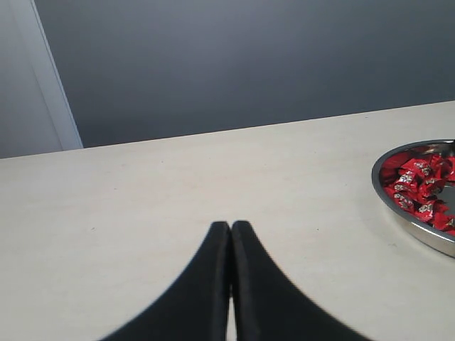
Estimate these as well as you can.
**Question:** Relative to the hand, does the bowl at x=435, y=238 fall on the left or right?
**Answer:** I'd say right.

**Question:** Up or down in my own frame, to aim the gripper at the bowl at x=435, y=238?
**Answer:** Move down.

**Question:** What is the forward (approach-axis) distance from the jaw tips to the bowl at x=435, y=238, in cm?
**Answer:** Close to 20.4 cm.

